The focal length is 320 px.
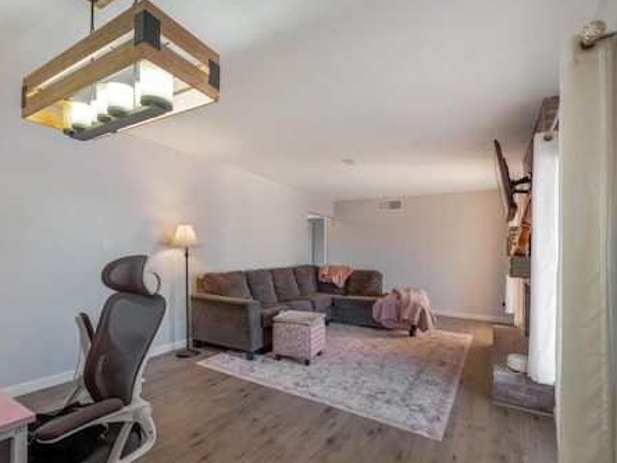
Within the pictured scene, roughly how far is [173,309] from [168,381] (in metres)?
1.04

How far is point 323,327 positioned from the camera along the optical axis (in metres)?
3.57

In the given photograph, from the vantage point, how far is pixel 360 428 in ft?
6.82

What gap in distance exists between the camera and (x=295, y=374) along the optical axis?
118 inches

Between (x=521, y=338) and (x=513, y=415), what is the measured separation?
45.6 inches

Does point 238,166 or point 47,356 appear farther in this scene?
point 238,166

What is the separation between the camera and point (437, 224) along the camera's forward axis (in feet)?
19.5

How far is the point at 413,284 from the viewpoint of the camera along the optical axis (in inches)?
240

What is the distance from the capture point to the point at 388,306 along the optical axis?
4382 mm

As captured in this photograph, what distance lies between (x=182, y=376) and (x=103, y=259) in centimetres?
136

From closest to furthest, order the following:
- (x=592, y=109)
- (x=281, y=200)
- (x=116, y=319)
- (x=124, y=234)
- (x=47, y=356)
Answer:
1. (x=592, y=109)
2. (x=116, y=319)
3. (x=47, y=356)
4. (x=124, y=234)
5. (x=281, y=200)

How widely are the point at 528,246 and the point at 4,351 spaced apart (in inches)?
170

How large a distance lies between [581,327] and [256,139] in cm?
304

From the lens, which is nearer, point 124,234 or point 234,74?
point 234,74

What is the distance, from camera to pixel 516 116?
2627 millimetres

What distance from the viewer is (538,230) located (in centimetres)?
203

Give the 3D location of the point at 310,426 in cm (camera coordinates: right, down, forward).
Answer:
(2, 135, 212)

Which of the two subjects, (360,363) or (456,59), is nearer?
(456,59)

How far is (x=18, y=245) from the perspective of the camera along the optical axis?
2611 mm

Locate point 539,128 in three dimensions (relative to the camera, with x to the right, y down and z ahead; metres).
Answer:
(1.81, -0.79, 2.45)

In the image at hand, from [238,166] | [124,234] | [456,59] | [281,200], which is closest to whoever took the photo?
[456,59]

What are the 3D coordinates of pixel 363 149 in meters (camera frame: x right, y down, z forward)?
(0.64, -0.91, 3.63)

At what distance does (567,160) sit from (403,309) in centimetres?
330
